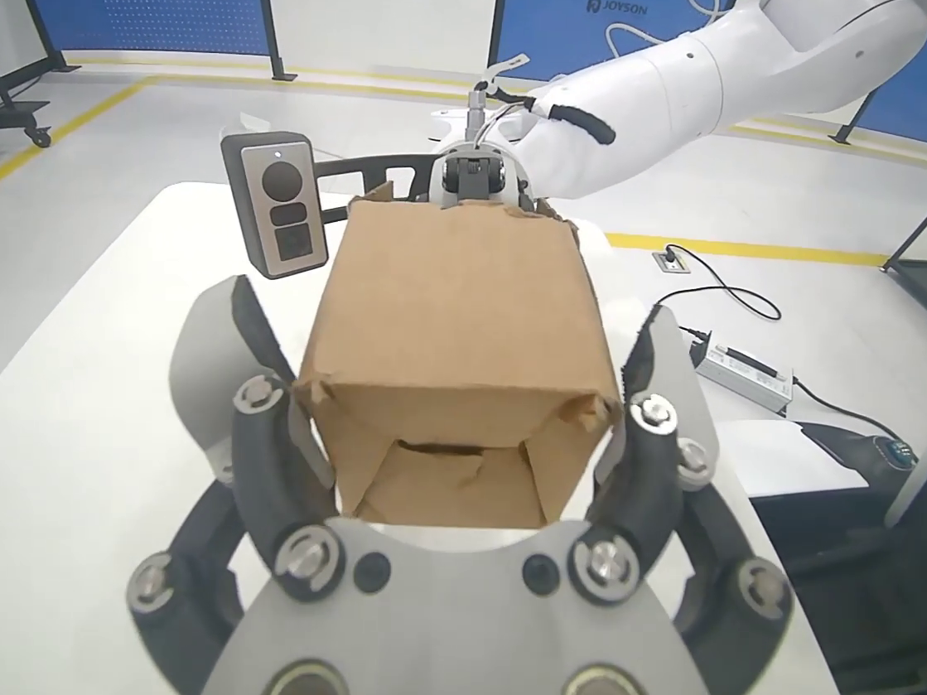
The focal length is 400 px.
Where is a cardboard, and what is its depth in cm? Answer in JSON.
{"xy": [456, 386], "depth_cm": 8.8}
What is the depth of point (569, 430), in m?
0.10
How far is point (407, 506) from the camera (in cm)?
12.6
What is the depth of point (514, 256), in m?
0.12
